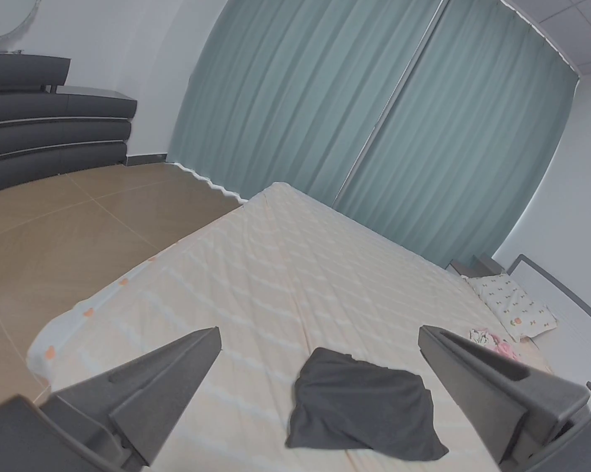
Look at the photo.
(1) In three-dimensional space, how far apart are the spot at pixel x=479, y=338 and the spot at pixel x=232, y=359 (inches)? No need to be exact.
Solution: I get 37 inches.
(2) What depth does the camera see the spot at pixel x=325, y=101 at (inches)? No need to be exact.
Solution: About 58 inches from the camera.
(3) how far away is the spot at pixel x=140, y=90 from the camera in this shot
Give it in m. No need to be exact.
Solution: About 1.26 meters from the camera.
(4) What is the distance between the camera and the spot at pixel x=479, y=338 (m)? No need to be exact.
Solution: Roughly 0.66 meters from the viewpoint.
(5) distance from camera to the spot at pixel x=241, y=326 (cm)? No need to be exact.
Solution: Maybe 41 centimeters.
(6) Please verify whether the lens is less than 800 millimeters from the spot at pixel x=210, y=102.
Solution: No.
